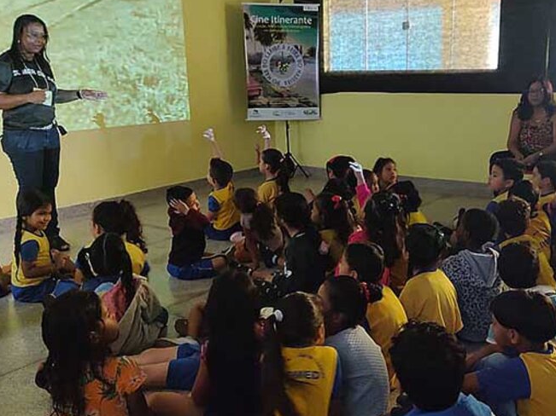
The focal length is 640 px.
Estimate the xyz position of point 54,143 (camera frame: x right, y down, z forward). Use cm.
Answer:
(-152, -44, 456)

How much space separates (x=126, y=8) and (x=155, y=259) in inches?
107

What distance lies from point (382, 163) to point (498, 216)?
142 centimetres

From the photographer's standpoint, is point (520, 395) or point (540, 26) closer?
point (520, 395)

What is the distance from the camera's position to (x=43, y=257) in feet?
12.0

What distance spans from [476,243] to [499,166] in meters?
1.25

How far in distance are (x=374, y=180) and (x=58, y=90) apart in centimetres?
227

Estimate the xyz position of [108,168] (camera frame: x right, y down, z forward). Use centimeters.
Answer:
(-155, -36, 610)

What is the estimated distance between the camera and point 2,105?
14.1 feet

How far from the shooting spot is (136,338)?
281 cm

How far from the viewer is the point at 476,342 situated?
2720 millimetres

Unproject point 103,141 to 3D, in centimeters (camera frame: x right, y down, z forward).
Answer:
(-157, -60, 602)

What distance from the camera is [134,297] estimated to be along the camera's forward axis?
2.77 m

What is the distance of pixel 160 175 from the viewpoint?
6543mm

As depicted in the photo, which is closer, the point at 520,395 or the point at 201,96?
the point at 520,395

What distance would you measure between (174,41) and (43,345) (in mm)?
4017

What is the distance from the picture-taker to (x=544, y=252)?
294cm

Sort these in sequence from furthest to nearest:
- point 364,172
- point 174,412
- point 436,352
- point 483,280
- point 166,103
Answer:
1. point 166,103
2. point 364,172
3. point 483,280
4. point 174,412
5. point 436,352

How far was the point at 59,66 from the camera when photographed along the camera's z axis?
5602mm

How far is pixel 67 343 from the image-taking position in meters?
1.83

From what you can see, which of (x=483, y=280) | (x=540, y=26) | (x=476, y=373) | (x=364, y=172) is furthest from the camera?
(x=540, y=26)

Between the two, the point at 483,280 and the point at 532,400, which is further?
the point at 483,280

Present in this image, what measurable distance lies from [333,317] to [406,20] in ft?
16.5
